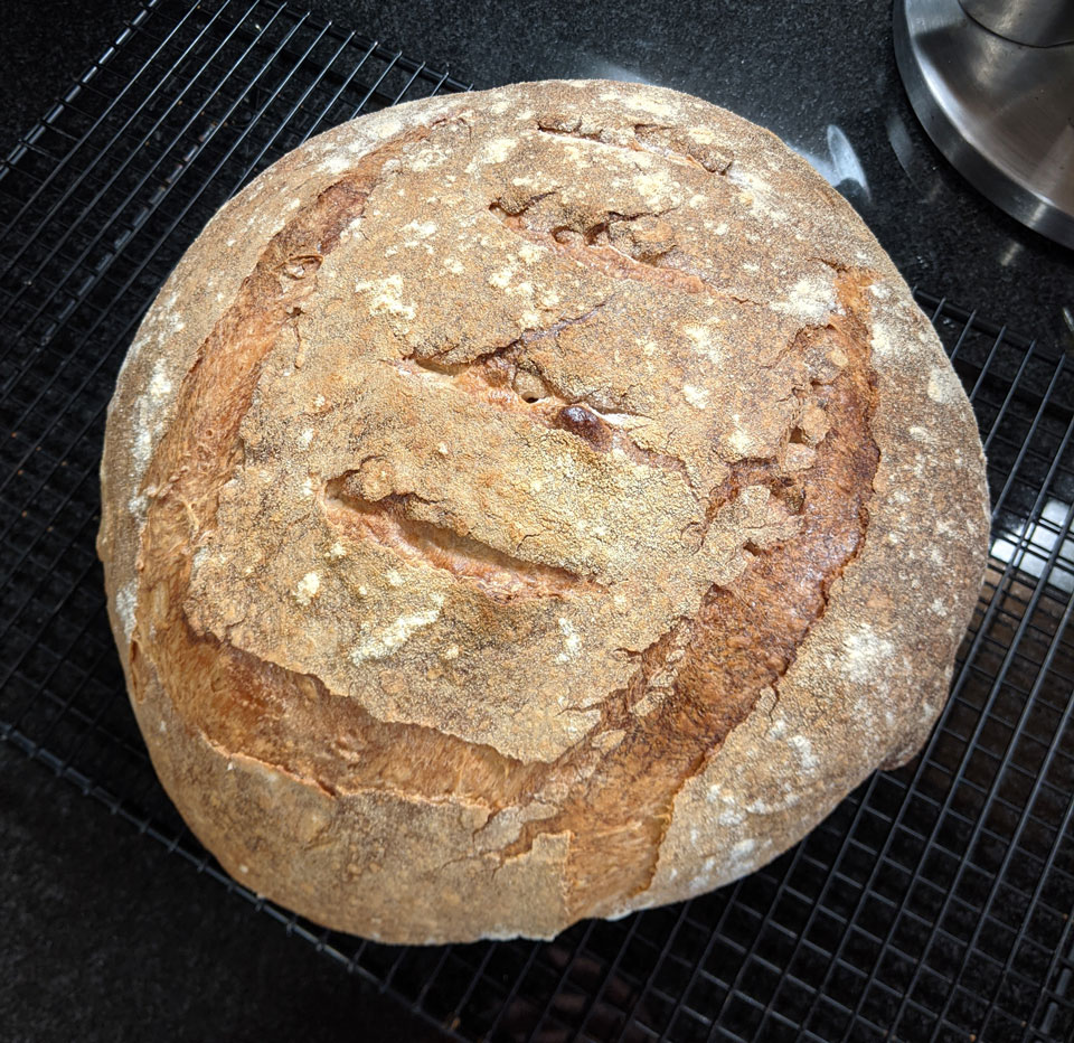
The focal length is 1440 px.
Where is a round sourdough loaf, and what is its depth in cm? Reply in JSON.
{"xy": [535, 511], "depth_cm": 38.0}
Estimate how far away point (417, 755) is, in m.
0.39
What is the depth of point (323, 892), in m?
0.40
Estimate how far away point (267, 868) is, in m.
0.40
